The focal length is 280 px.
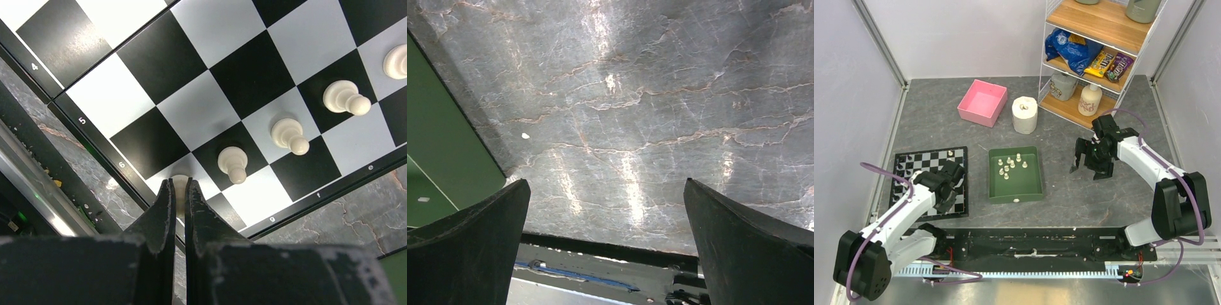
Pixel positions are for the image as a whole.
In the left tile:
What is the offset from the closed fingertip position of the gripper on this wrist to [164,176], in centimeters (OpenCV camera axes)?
(-1.1, -0.5, 0.8)

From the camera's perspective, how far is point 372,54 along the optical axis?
0.136m

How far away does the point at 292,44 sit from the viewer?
13.1cm

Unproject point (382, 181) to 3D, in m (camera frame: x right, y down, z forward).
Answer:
(0.118, 0.020, 0.189)

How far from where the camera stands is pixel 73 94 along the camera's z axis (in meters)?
0.133

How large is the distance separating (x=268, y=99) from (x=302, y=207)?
74 mm

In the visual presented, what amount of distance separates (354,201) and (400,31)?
0.110m

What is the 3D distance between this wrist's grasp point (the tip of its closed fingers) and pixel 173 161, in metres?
0.015

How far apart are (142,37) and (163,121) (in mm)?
42

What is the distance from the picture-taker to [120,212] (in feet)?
0.607

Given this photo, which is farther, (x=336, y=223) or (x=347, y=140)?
(x=336, y=223)

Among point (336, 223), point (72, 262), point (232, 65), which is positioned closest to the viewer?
point (72, 262)

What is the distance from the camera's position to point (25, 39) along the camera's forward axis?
121 mm

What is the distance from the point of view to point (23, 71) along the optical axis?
0.127 meters

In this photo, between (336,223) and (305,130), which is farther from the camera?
(336,223)

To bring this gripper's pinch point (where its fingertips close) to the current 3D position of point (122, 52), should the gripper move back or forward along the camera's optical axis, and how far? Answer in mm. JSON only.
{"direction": "back", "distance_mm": 23}

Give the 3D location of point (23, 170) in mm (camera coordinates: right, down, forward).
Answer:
(-118, 12, 171)

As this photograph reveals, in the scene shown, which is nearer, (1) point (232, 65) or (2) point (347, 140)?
(1) point (232, 65)

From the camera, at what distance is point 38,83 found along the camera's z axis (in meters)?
0.129

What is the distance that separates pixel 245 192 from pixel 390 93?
90 mm

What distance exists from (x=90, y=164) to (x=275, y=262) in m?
0.157

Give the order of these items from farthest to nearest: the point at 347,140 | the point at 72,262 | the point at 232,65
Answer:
the point at 347,140
the point at 232,65
the point at 72,262

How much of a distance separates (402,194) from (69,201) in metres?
0.234

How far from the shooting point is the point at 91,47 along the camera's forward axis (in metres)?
0.124

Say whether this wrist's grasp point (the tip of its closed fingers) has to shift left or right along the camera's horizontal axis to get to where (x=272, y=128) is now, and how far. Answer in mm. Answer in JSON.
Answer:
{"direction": "right", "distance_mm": 48}

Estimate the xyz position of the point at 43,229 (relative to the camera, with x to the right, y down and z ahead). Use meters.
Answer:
(-0.110, 0.053, 0.180)

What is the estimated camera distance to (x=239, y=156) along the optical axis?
148 mm
